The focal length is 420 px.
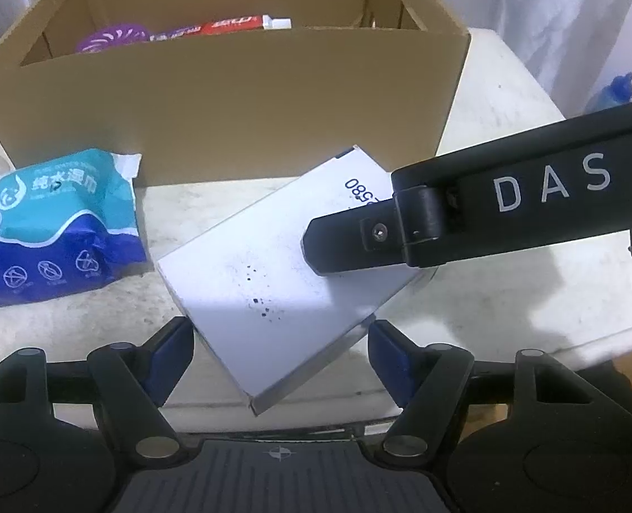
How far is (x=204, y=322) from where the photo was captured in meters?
0.129

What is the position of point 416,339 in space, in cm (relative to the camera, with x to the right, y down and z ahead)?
(5.7, 4.7, 22.6)

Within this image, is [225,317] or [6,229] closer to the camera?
[225,317]

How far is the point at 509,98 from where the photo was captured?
34.2 cm

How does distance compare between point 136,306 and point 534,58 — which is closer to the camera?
point 136,306

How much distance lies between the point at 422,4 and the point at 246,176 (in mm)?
171

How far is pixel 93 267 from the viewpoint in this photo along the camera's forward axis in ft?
0.703

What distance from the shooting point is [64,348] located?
21.4 cm

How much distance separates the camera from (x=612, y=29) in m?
0.458

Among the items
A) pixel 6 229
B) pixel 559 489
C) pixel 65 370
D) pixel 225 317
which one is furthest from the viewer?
pixel 6 229

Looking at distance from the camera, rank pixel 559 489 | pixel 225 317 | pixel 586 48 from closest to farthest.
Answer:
pixel 559 489, pixel 225 317, pixel 586 48

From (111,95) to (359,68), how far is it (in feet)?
0.478

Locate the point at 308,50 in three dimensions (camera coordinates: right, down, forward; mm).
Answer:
(-3, -110, 201)

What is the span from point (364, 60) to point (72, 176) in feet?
0.586

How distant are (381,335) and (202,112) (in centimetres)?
17.6

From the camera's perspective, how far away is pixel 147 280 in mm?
241

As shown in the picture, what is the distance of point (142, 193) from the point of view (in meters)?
0.274

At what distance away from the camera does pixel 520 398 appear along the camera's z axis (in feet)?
0.245

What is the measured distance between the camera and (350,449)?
0.064 m

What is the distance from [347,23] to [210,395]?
368 mm

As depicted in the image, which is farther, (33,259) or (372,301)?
(33,259)

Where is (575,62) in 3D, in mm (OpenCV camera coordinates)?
(432, -308, 524)

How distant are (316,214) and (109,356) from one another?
8.8 centimetres
